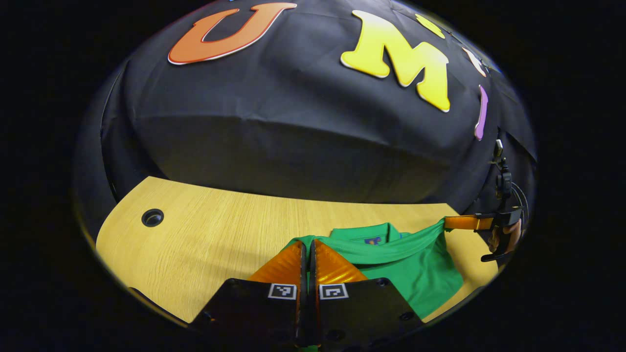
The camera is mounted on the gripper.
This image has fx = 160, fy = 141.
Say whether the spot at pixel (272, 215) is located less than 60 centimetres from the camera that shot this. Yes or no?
Yes.

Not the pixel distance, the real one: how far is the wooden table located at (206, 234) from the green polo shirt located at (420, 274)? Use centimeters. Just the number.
35.9

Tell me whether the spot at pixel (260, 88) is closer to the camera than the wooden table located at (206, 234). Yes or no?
No.

